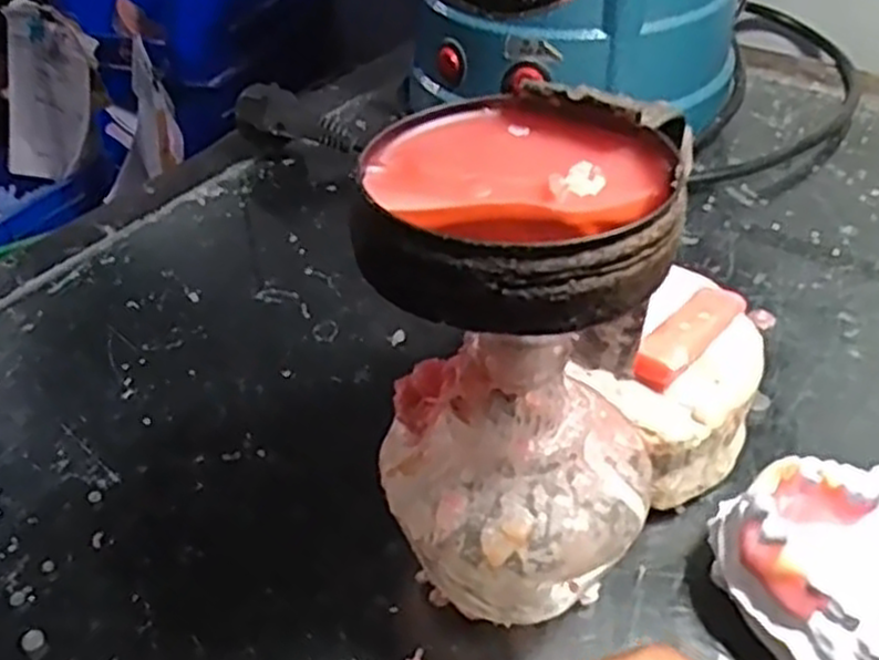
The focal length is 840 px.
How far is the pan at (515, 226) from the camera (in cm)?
19.8
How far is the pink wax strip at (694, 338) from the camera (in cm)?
27.9
